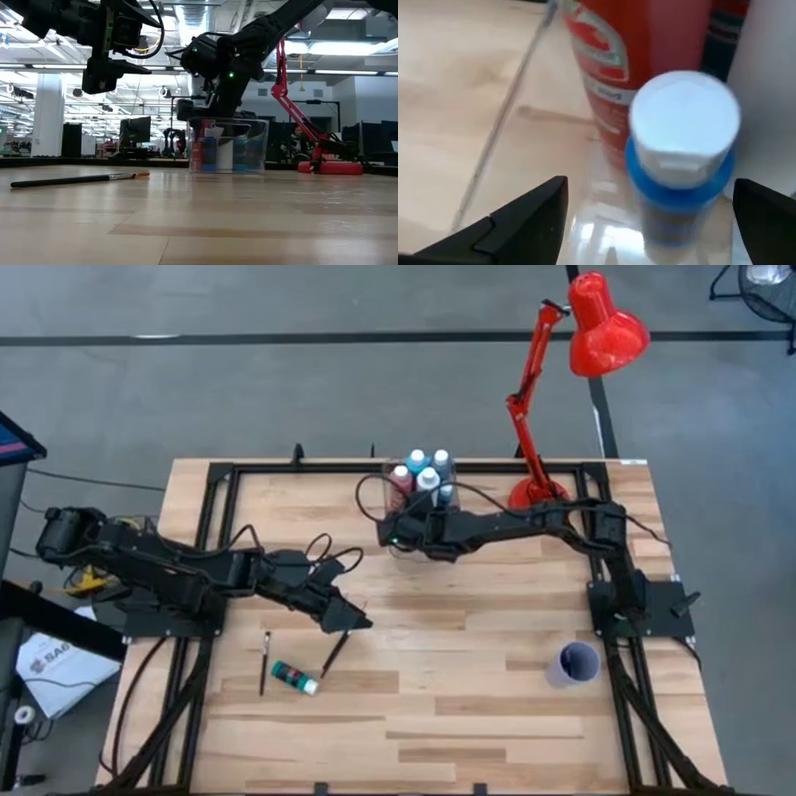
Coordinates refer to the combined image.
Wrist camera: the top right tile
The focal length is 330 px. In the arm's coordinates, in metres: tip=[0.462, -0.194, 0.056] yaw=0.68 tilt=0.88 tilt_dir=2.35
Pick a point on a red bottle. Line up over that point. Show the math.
Red bottle: pixel (635, 23)
Where the gripper would land: (652, 190)
Offset right in the image ≈ -0.001 m
Offset up in the image ≈ 0.030 m
Image right, in the arm's axes = (cos(yaw), sin(yaw)) = (cos(0.68), sin(0.68)) = (0.778, 0.629)
Image up, in the arm's axes = (-sin(yaw), cos(yaw)) = (-0.629, 0.778)
Move = offset right × image right + offset up × image up = -0.001 × (0.778, 0.629) + 0.030 × (-0.629, 0.778) = (-0.020, 0.023) m
Target = tip + move = (0.462, -0.194) + (-0.020, 0.023) = (0.442, -0.171) m
Distance to move = √((-0.020)² + 0.023²) = 0.030 m
Lined up before moving (within 0.02 m)? 0.030 ≥ 0.02, so no
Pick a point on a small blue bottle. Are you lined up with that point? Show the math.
Small blue bottle: pixel (682, 158)
Where the gripper would land: (652, 190)
Offset right in the image ≈ 0.008 m
Offset up in the image ≈ -0.004 m
Image right, in the arm's axes = (cos(yaw), sin(yaw)) = (cos(0.68), sin(0.68)) = (0.778, 0.629)
Image up, in the arm's axes = (-sin(yaw), cos(yaw)) = (-0.629, 0.778)
Move = offset right × image right + offset up × image up = 0.008 × (0.778, 0.629) + (-0.004) × (-0.629, 0.778) = (0.009, 0.002) m
Target = tip + move = (0.462, -0.194) + (0.009, 0.002) = (0.471, -0.192) m
Distance to move = √(0.009² + 0.002²) = 0.009 m
Lined up (within 0.02 m)? 0.009 < 0.02, so yes
